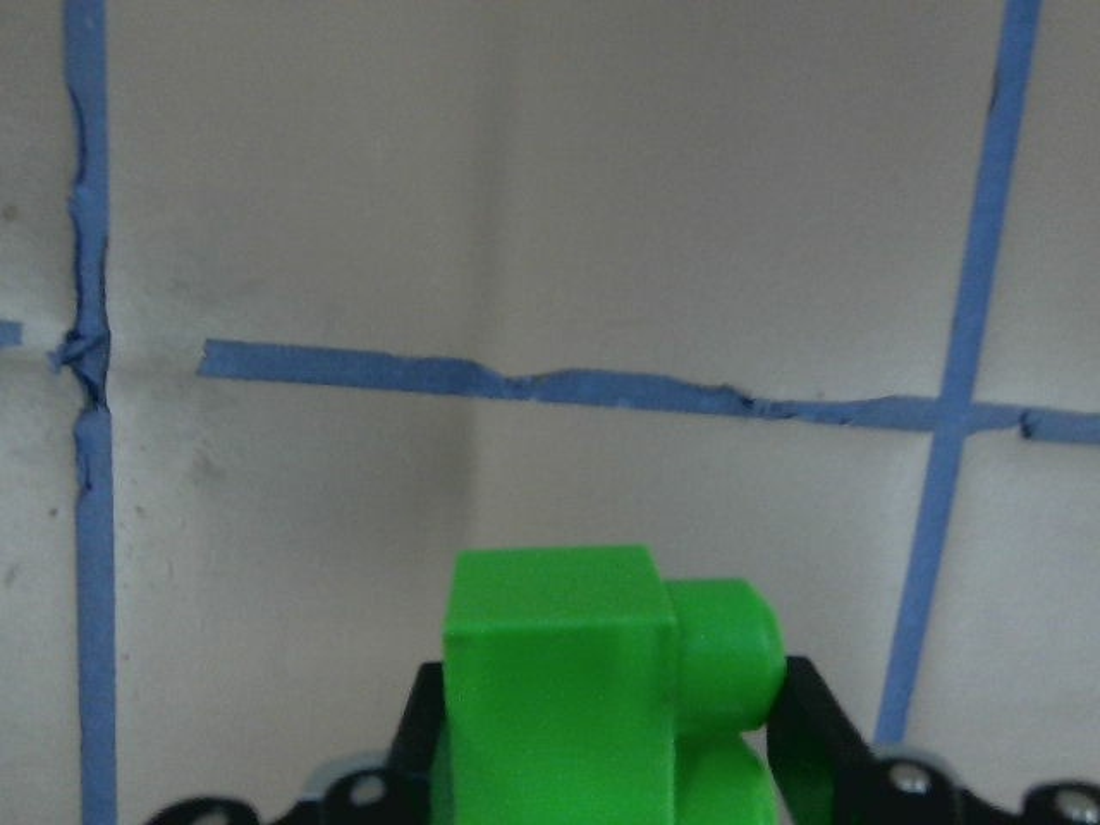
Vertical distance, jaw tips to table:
75 mm
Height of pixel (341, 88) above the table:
0 mm
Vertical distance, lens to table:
219 mm
